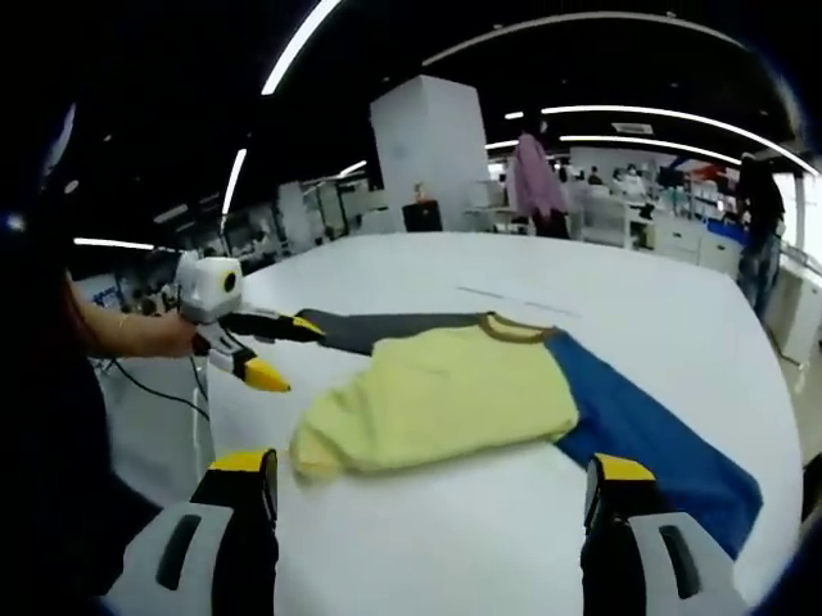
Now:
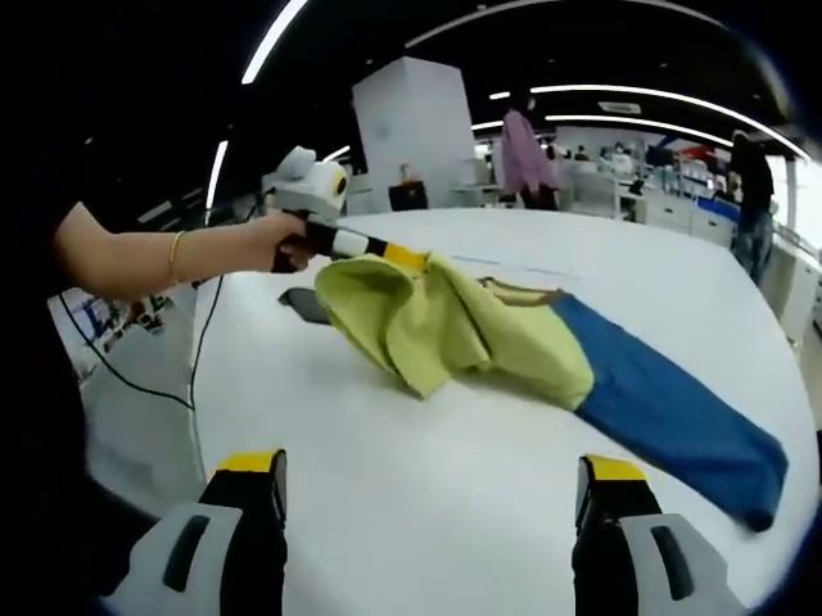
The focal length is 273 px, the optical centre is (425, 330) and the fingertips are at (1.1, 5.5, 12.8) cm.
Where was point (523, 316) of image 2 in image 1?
[517, 353]
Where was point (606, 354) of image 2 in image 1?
[592, 392]
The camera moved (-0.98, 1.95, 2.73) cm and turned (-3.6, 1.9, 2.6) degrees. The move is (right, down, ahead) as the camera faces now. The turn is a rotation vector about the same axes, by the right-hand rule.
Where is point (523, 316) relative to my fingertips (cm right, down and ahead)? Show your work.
Match in image 1: (517, 353)
Lens distortion: small
Corrected for the turn = (517, 353) rotated by (3.6, -1.9, -2.6) degrees = (507, 332)
Disparity in x = 507 - 523 = -16 px
Pixels from centre = 507 - 425 = 82 px
Depth = (focal length * move right - pixels from centre * move ahead) / disparity = (273 * (-0.98) - 82 * 2.73) / (-16) = (-267.54 - 223.86) / (-16) = -491.4 / (-16) = 30.7 cm
Right of the camera ≈ 11.6 cm
Down from the camera ≈ -1.7 cm
Offset = (right, down, depth) - fingertips = (11.6, -1.7, 30.7) - (1.1, 5.5, 12.8) = (10.5, -7.2, 17.9) cm
Is that point where the fingertips would close? no
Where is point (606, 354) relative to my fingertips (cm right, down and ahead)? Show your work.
Match in image 1: (592, 392)
Lens distortion: too large to triangulate
Estimated depth ≈ 23.5 cm
Right of the camera ≈ 18.6 cm
Down from the camera ≈ 2.5 cm
Offset = (right, down, depth) - fingertips = (18.6, 2.5, 23.5) - (1.1, 5.5, 12.8) = (17.5, -3.0, 10.7) cm
Is that point where the fingertips would close? no
